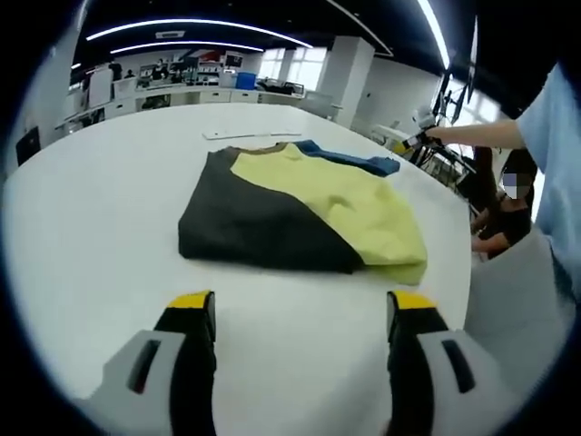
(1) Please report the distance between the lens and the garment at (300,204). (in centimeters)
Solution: 19.0 cm
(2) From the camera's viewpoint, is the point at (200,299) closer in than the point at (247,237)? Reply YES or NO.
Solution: YES
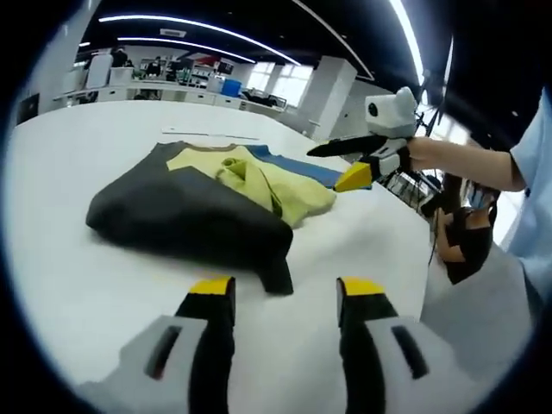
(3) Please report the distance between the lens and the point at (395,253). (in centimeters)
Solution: 27.0 cm
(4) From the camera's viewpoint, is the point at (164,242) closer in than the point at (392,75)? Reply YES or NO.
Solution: YES
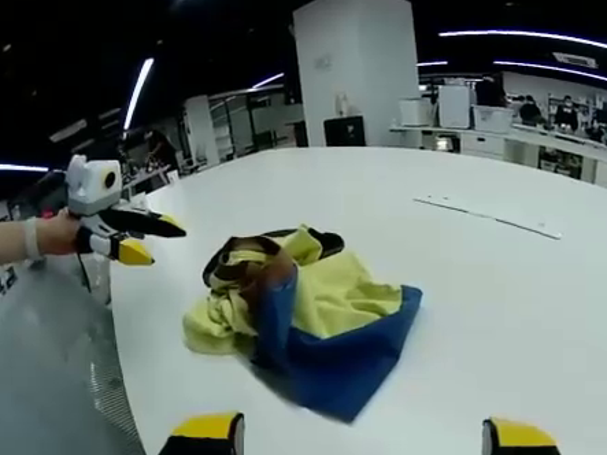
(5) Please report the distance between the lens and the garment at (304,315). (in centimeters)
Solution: 24.8 cm
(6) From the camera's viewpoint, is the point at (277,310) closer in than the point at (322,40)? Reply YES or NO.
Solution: YES
